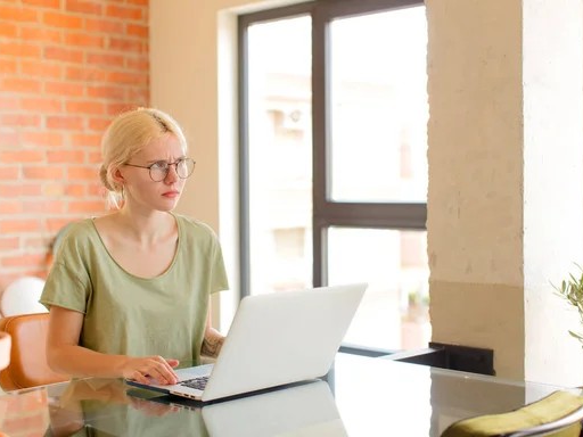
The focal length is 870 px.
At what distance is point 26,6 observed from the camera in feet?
13.0

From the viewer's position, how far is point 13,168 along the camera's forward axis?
12.8 feet

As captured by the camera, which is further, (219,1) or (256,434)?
(219,1)

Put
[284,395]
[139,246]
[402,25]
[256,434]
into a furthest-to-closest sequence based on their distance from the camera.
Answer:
[402,25] > [139,246] > [284,395] > [256,434]

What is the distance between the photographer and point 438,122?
2.68 meters

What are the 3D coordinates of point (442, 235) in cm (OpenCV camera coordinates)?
(47, 5, 269)

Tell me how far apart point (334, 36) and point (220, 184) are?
87 centimetres

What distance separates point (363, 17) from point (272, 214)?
105cm

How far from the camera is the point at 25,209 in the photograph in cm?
395

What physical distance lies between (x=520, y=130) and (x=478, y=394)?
94cm

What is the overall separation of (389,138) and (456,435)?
2.87 meters

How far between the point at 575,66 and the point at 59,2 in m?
2.46

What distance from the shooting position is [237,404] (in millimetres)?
1700

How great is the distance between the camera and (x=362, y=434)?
1486 mm

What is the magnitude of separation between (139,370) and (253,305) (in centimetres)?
35

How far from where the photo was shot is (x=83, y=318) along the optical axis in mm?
2299

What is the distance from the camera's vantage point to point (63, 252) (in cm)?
225

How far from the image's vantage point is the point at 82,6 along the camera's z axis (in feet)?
13.6

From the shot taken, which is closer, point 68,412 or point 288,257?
point 68,412

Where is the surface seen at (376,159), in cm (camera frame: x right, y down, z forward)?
(38, -26, 393)

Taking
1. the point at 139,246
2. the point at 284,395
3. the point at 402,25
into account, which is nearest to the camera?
the point at 284,395

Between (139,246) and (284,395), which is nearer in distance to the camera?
(284,395)

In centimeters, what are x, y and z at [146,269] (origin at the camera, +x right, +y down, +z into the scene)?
(-39, 13, 232)
